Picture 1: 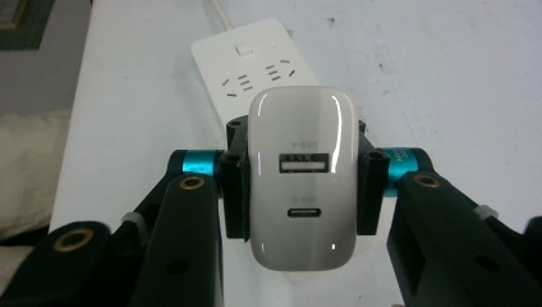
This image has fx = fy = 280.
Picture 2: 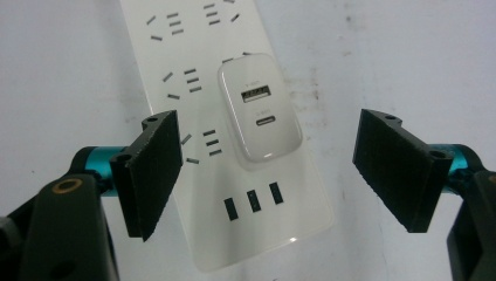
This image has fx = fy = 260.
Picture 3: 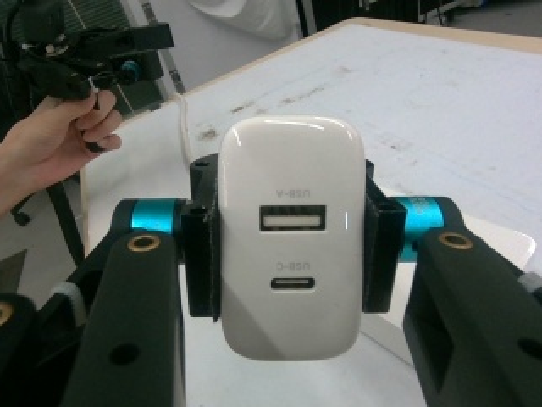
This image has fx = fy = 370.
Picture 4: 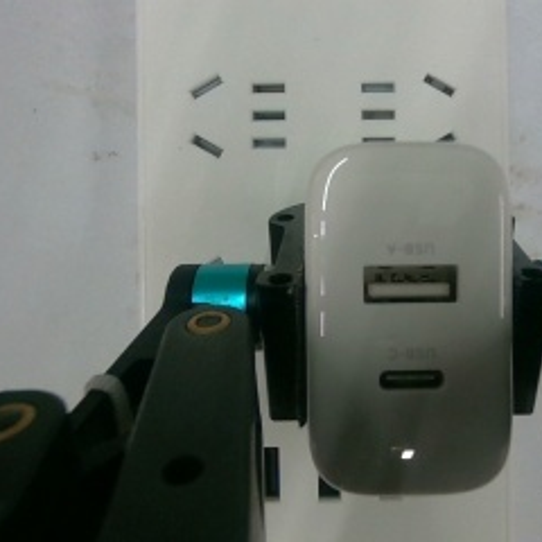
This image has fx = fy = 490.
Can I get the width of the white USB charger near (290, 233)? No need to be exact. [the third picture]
0.03 m.
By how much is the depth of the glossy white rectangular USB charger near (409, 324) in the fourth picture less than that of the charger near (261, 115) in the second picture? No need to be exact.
0.03 m.
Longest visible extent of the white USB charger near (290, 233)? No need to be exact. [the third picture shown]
0.06 m.
